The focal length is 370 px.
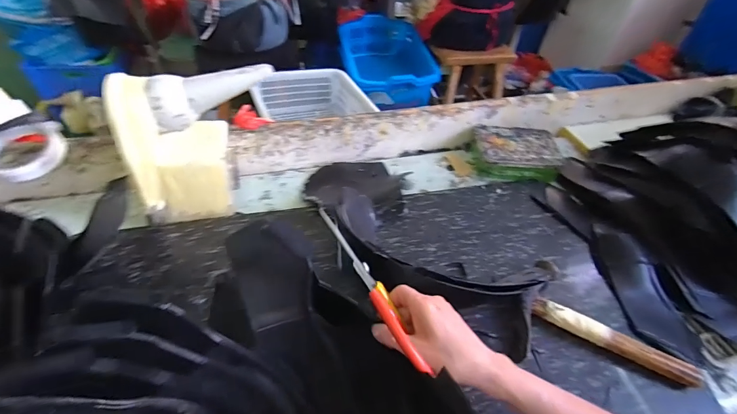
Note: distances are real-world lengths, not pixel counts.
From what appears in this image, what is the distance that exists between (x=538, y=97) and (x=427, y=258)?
459mm

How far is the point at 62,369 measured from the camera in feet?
0.92

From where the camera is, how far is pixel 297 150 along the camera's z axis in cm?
66.3

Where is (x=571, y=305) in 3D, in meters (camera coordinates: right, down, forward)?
(0.280, 0.136, 0.511)

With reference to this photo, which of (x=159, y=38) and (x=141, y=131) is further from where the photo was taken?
(x=159, y=38)

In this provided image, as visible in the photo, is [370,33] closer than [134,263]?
No

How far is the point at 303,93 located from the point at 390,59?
3.467 feet

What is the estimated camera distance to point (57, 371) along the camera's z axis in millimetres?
279

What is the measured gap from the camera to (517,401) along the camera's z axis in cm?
31.6

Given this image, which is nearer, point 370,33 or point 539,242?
point 539,242

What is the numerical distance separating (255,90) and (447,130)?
69.8 cm

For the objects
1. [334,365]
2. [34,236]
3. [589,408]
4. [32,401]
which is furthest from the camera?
[34,236]

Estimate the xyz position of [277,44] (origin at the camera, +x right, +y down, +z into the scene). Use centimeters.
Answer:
(-41.1, -73.2, 166.1)

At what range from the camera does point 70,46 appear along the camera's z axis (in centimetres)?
184.1

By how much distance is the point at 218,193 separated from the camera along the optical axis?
0.54 m

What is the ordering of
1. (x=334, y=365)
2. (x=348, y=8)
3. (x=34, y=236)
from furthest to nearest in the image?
(x=348, y=8)
(x=34, y=236)
(x=334, y=365)

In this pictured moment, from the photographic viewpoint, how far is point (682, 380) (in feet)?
1.42

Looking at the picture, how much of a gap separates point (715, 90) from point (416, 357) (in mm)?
1323

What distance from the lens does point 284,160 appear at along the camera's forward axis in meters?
0.67

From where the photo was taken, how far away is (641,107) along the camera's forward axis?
1.06 m

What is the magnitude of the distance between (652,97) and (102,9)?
6.995ft

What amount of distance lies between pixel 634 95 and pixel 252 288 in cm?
119.9

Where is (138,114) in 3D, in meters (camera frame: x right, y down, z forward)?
(-0.282, -0.114, 0.453)
